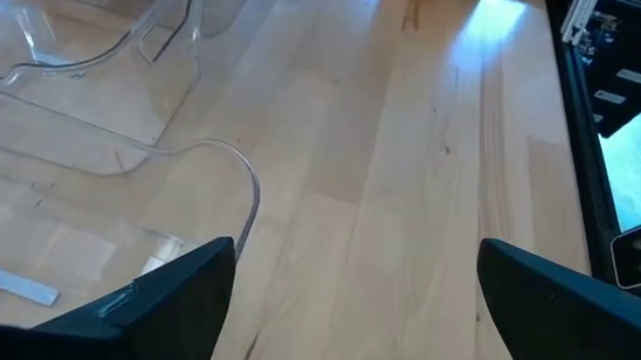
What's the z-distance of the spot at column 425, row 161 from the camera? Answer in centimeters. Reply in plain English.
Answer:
From where the picture was taken, the spot at column 425, row 161 is about 33.1 cm away.
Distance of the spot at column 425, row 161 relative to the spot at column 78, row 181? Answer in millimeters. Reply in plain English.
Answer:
Taking depth into account, the spot at column 78, row 181 and the spot at column 425, row 161 are 270 mm apart.
